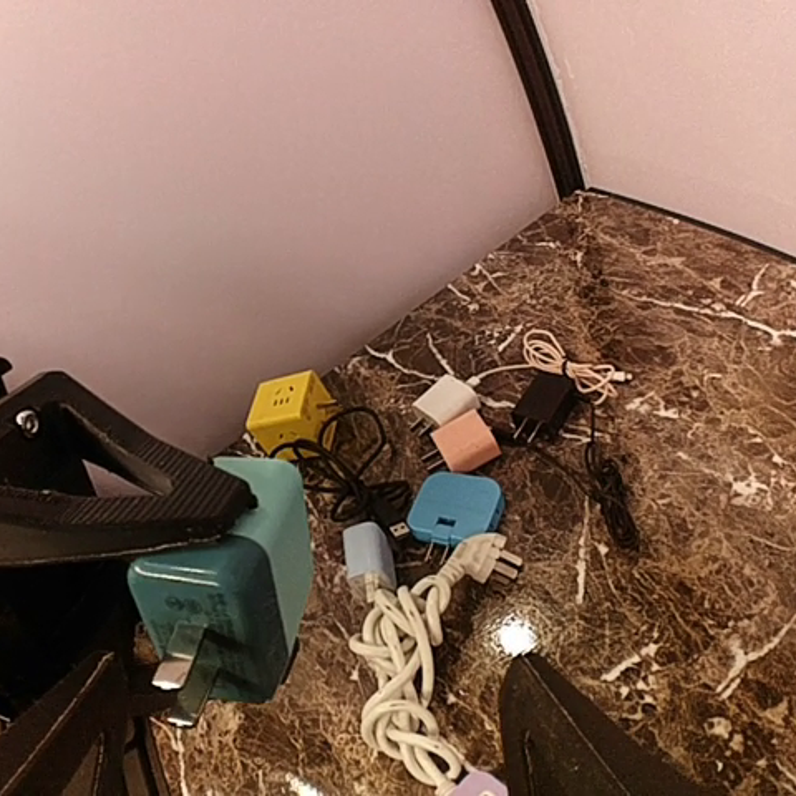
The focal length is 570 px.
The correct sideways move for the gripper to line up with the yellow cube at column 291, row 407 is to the left.
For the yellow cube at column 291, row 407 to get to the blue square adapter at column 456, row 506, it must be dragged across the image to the right.
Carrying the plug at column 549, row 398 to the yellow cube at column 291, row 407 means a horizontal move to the left in the frame.
